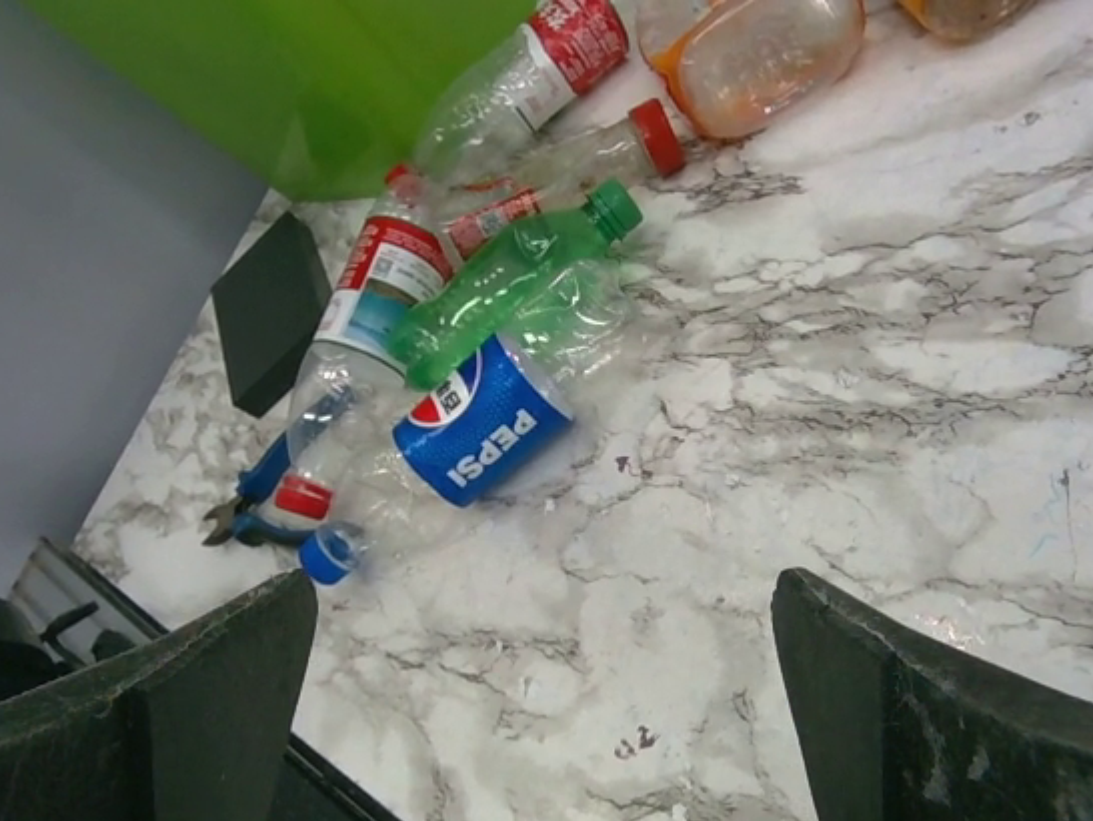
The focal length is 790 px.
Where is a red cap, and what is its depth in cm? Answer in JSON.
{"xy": [659, 141], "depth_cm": 43.5}
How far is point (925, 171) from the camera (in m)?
0.371
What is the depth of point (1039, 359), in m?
0.311
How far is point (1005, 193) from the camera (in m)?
0.345
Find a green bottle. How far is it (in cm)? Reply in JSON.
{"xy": [521, 261], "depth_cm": 42.1}
